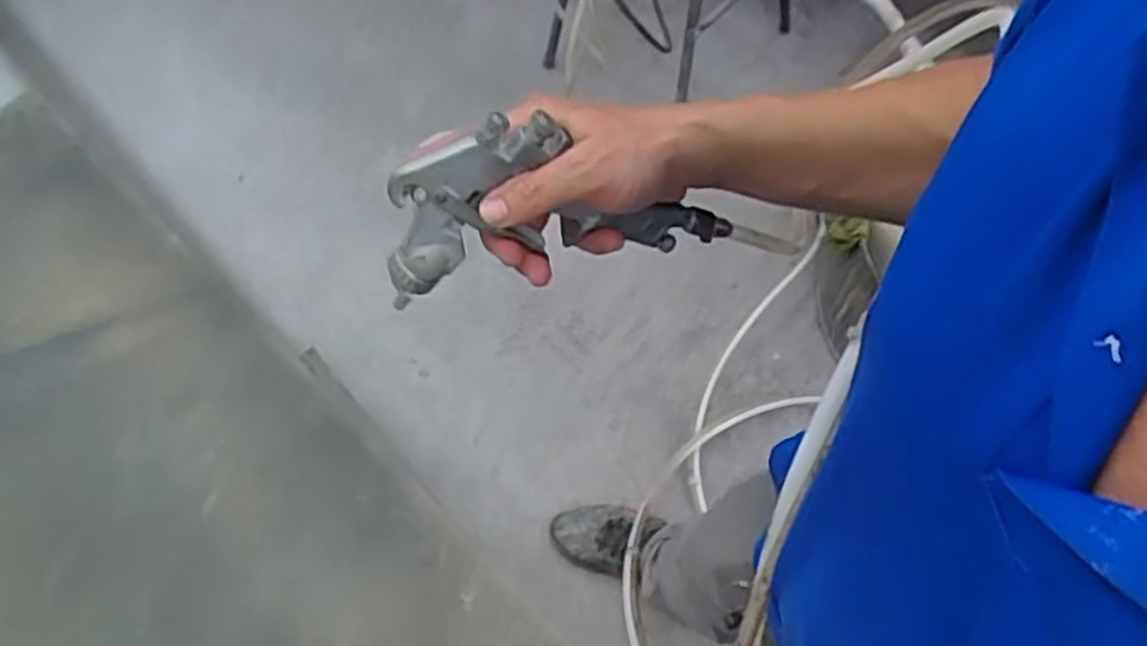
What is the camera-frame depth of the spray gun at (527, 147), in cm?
46.9
